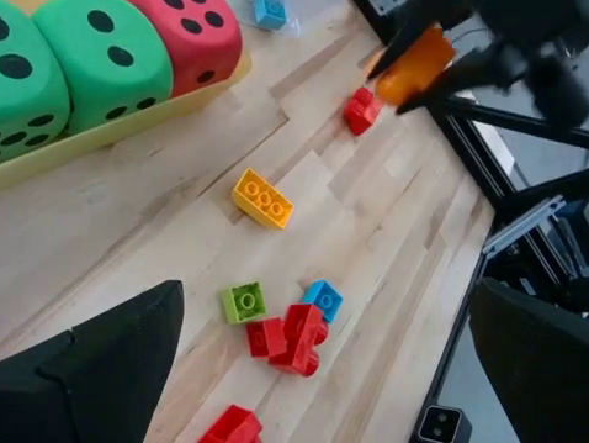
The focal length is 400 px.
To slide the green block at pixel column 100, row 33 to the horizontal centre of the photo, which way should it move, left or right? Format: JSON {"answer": "right"}
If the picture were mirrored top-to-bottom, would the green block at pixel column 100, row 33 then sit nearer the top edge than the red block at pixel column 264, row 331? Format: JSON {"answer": "no"}
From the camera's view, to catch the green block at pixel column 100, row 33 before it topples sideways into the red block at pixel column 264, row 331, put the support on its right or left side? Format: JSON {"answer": "right"}
